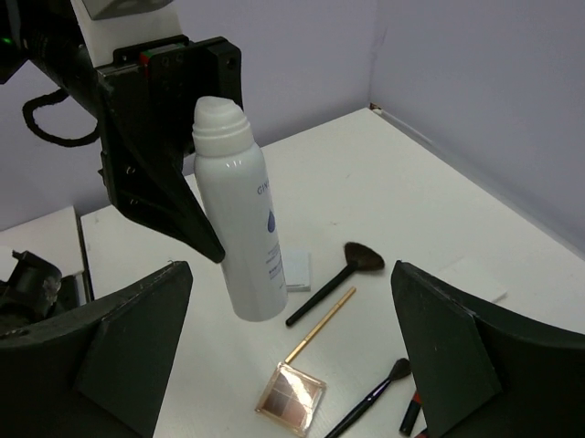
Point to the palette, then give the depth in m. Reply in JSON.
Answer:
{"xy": [291, 395], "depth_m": 0.449}

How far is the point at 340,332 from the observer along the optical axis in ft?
1.65

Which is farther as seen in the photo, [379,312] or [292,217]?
[292,217]

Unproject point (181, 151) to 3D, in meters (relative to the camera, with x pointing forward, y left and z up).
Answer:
(0.231, 0.069, 0.043)

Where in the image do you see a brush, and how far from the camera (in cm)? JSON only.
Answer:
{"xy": [334, 276], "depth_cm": 56.7}

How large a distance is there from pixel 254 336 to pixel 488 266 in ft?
1.23

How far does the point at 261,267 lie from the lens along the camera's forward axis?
239mm

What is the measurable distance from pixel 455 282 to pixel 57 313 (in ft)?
1.88

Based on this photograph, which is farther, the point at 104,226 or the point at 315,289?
the point at 104,226

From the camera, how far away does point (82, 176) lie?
27.52 inches

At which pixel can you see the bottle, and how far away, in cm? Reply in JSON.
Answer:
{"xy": [242, 228], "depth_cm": 22.0}

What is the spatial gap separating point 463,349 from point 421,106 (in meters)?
0.79

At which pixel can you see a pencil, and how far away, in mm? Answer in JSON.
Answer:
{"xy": [320, 325], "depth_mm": 508}

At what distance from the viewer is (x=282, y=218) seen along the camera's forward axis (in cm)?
66.3

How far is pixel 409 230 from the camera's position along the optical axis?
0.62m

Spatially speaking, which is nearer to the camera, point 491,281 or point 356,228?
point 491,281

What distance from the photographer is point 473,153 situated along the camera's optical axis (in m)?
0.71

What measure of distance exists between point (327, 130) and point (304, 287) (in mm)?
435

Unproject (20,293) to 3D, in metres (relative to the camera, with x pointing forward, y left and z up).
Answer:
(0.421, 0.318, -0.090)

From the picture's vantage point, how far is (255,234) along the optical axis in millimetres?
225

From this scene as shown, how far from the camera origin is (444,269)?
54.8cm
